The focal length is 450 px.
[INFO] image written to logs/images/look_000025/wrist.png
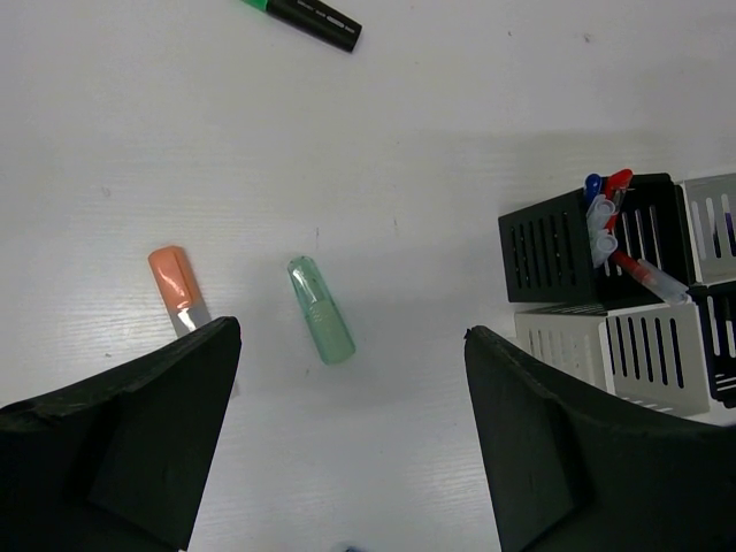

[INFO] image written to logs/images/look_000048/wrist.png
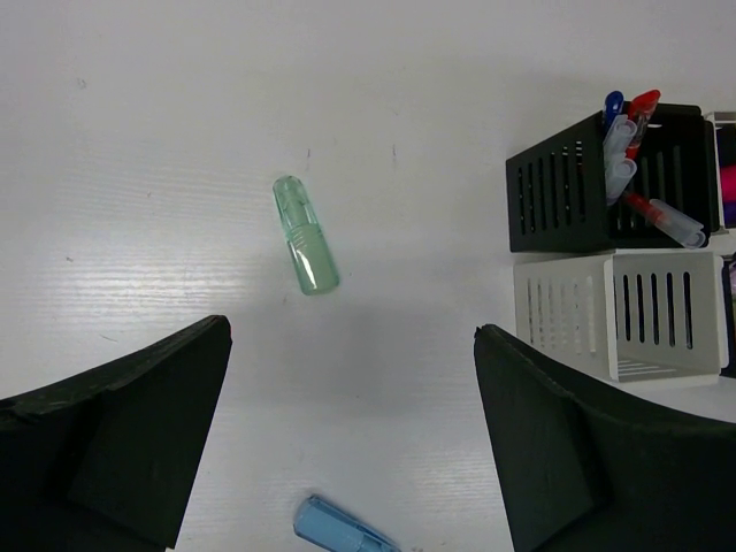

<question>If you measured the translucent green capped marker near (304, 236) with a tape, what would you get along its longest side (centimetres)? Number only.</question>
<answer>8.7</answer>
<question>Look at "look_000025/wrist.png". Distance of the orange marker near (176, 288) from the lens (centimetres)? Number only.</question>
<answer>31.3</answer>
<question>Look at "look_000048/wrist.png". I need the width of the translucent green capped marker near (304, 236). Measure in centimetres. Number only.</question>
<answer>2.6</answer>
